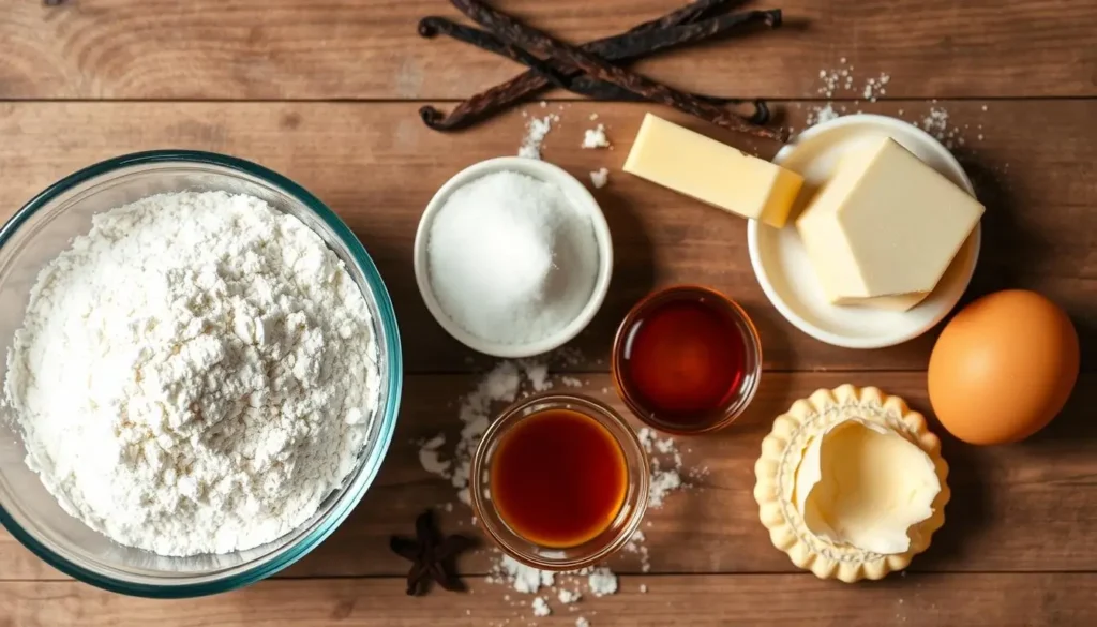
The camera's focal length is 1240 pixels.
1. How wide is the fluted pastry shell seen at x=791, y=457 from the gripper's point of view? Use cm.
7.0 centimeters
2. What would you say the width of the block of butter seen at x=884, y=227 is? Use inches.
2.2 inches
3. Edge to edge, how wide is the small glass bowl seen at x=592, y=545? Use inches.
2.5 inches
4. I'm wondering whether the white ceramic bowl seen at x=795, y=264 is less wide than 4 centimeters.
no
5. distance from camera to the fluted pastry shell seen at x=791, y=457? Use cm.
44.9 centimeters
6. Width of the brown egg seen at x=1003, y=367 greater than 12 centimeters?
no
